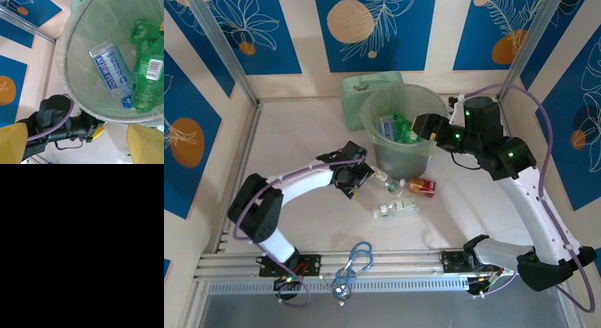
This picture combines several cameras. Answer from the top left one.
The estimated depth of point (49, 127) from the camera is 11.6 inches.
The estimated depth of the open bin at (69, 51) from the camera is 11.4 inches.
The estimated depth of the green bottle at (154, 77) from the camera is 8.6 inches.
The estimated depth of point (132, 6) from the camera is 11.5 inches.
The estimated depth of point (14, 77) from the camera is 29.9 inches.
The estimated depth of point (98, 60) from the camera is 10.7 inches.
